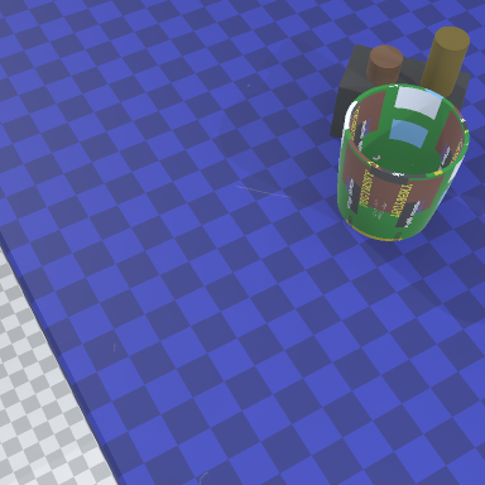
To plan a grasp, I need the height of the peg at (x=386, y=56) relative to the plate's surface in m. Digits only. 0.013
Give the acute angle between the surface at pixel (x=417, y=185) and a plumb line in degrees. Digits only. 1
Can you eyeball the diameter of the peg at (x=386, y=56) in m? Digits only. 0.017
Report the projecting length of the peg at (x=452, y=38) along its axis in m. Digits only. 0.033
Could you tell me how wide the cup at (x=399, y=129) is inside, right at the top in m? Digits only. 0.055
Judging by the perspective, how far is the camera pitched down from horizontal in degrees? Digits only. 56
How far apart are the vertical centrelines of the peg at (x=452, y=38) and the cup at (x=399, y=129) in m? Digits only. 0.054
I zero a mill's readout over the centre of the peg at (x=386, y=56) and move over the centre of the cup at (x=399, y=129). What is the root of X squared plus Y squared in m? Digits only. 0.055
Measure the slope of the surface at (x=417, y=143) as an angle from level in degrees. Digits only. 85
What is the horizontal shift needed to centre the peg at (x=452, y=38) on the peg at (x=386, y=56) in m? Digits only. 0.029
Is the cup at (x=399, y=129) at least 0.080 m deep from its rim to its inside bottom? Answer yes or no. no
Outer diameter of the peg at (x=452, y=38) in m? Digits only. 0.017
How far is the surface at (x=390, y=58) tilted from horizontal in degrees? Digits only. 0
